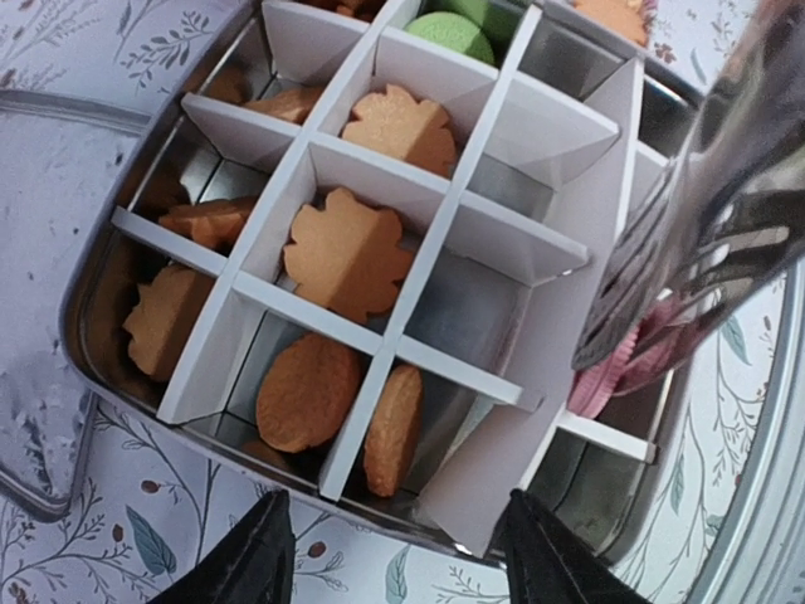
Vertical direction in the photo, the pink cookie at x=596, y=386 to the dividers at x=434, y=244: up.
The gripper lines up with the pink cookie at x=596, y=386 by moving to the right.
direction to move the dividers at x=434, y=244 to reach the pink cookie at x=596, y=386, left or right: right
